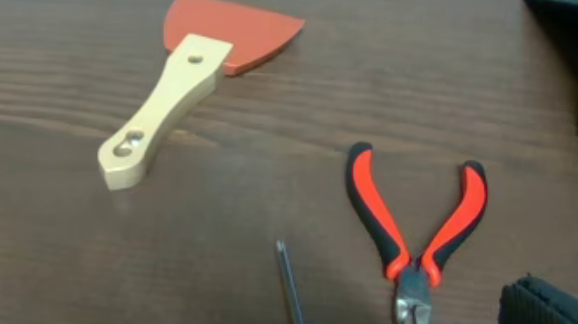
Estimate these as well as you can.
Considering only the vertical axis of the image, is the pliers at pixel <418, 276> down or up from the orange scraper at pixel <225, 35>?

down

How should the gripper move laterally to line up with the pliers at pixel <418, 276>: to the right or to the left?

right

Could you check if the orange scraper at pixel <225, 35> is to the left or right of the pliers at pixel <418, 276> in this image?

left

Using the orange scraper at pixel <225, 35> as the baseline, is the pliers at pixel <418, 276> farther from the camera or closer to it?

closer

